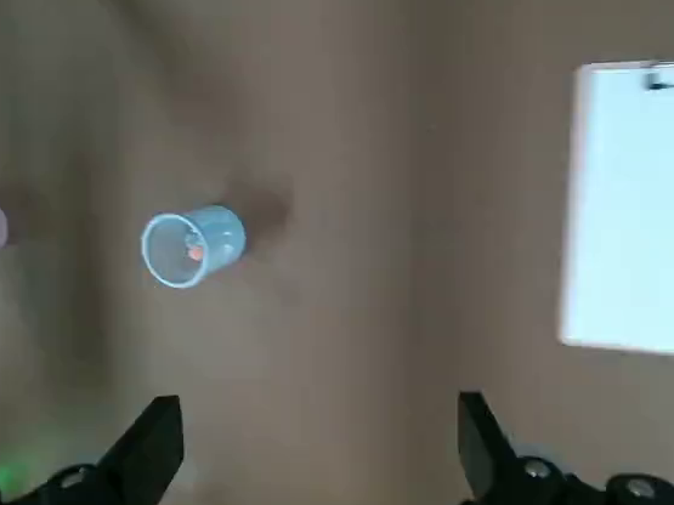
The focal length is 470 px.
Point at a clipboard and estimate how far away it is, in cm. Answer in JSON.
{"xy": [658, 206], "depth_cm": 48.9}
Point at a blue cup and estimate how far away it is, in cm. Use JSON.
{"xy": [192, 245], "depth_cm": 60.3}
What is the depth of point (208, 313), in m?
0.673
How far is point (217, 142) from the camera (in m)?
0.617
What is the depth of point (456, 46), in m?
0.514
